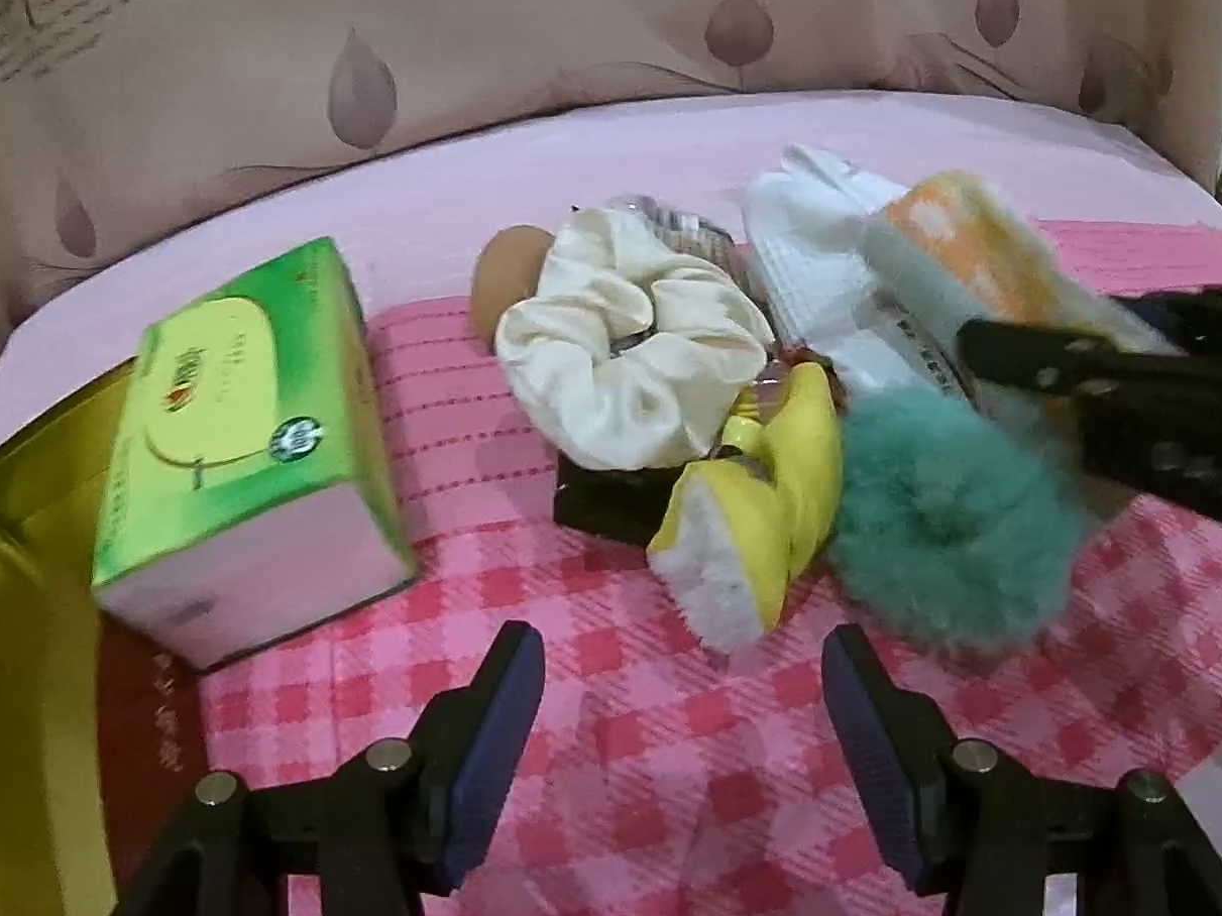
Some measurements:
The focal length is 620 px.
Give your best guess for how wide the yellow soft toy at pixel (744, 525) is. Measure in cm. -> It's about 4.0 cm across.
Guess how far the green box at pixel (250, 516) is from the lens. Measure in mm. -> The depth is 130 mm.
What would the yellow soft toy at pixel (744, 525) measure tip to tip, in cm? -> About 7.8 cm, I think.
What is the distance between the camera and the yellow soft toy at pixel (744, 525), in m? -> 0.141 m, roughly.
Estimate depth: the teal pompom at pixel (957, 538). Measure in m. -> The depth is 0.136 m.
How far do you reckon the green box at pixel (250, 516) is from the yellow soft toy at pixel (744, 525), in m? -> Roughly 0.124 m.
